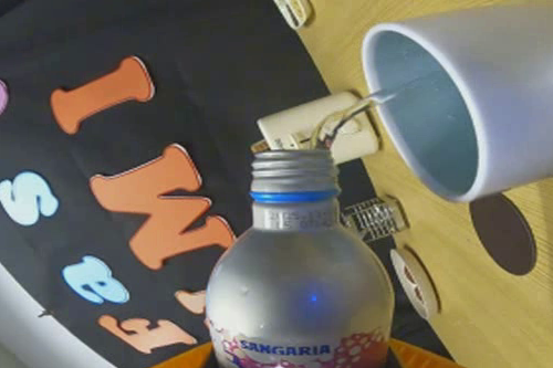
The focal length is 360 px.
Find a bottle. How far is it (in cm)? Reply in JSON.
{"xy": [298, 284], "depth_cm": 9.7}
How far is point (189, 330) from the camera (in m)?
0.939
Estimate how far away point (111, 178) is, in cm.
69.5
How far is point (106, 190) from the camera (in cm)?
70.9
